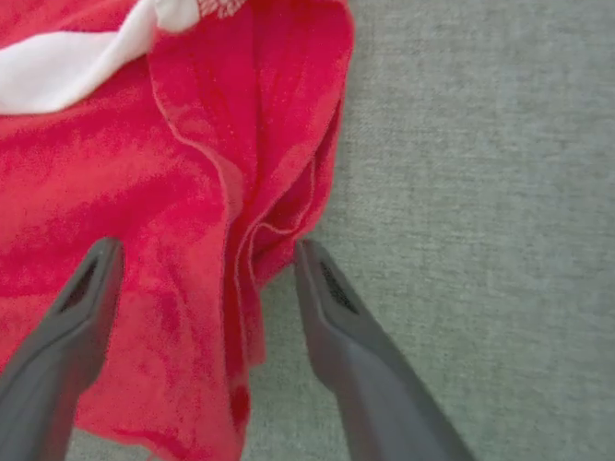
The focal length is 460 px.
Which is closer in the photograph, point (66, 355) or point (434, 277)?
point (66, 355)

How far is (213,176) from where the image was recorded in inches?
4.64

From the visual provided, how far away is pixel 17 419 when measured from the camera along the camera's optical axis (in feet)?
0.199

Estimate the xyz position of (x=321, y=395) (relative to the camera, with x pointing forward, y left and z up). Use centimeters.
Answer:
(12.5, -0.3, -4.3)

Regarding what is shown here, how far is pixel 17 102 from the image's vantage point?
11.7 cm

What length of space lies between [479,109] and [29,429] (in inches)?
4.87

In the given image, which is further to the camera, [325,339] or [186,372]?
[186,372]

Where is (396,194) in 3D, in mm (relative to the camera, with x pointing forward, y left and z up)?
(127, -23, 10)

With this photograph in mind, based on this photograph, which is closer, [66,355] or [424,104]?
[66,355]

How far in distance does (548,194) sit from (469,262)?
0.084 ft

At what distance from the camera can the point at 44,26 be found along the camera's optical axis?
121mm

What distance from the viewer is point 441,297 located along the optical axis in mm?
125

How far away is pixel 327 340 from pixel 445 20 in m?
0.097

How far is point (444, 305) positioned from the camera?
125mm

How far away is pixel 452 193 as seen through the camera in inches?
4.98

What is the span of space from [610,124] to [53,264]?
0.154 m

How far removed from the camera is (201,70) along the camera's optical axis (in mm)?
117

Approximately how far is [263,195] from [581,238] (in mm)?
77

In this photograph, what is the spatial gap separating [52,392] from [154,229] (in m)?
0.060

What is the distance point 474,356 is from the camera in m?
0.124

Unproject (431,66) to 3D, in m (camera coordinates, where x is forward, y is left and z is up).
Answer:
(0.130, -0.033, 0.045)
